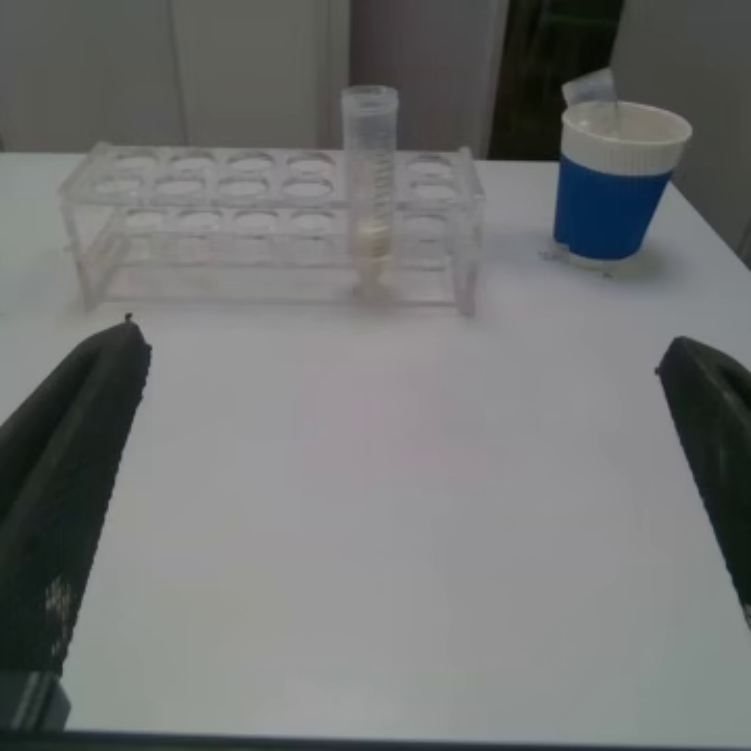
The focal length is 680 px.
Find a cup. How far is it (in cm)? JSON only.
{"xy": [624, 136], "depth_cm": 43.5}
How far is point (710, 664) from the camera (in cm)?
24.3
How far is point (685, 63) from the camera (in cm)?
139.6
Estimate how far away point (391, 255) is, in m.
0.41
